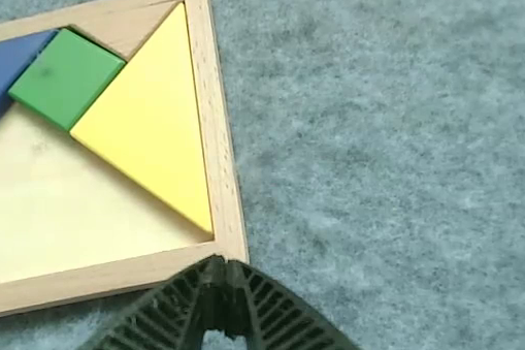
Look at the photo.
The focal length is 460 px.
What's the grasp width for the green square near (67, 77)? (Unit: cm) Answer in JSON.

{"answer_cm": 3.4}

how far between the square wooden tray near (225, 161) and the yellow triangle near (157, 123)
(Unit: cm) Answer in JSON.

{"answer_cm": 3.0}

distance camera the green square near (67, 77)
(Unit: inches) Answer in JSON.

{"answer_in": 7.0}

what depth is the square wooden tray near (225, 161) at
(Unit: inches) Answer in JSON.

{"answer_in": 6.3}

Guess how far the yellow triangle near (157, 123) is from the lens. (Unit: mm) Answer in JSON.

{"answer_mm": 167}

